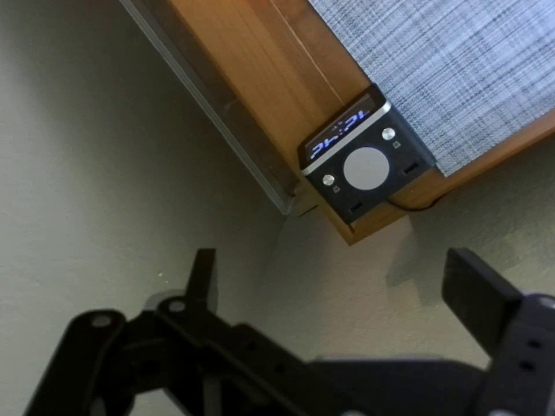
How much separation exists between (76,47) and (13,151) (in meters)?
0.26

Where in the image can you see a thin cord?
(417, 209)

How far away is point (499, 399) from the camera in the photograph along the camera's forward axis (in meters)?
0.08

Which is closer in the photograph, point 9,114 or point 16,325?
point 16,325

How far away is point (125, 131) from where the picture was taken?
2.144 ft

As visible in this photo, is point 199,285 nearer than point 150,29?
Yes

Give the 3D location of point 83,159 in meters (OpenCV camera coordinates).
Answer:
(-0.259, -0.065, 0.551)

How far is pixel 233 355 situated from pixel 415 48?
0.39m

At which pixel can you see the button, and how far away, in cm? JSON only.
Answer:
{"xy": [329, 179], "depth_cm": 39.2}

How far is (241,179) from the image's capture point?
0.90 metres

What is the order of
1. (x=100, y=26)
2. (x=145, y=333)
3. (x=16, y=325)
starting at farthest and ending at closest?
(x=100, y=26) → (x=16, y=325) → (x=145, y=333)

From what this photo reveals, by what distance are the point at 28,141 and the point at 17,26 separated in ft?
0.64

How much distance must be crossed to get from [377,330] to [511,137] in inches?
9.43

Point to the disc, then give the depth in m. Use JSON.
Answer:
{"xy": [365, 169], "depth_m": 0.381}

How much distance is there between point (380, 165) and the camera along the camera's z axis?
37.8cm

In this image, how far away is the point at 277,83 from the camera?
43.2 cm

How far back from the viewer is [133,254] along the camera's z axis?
21.54 inches

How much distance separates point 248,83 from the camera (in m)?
0.44

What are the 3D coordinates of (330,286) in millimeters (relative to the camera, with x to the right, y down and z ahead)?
(75, 112, 604)

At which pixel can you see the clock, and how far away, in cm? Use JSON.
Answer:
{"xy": [359, 199], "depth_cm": 39.6}

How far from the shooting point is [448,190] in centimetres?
44.8
